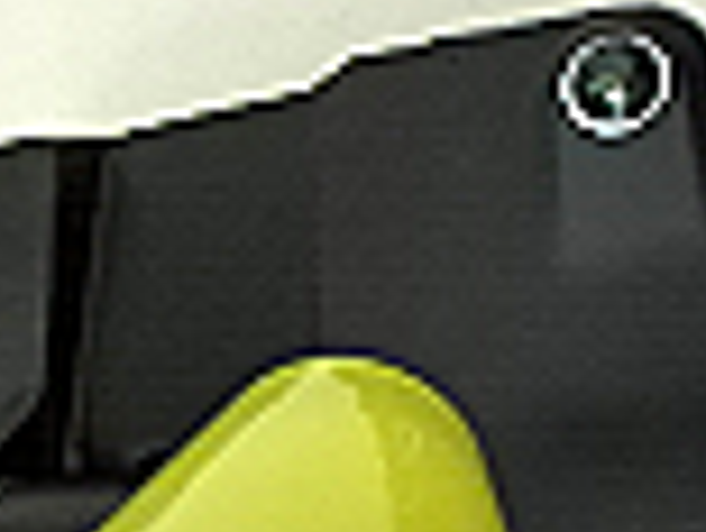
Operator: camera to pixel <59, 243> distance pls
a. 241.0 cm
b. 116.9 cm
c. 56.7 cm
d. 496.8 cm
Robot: c.
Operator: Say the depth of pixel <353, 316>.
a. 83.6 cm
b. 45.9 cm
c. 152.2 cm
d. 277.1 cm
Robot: b.
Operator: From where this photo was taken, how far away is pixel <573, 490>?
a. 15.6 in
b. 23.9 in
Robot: a.
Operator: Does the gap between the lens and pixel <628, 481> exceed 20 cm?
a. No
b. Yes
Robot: b.
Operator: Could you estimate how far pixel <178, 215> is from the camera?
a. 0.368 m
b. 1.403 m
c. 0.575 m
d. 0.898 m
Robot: c.
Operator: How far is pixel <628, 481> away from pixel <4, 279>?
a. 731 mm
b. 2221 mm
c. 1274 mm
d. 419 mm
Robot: d.
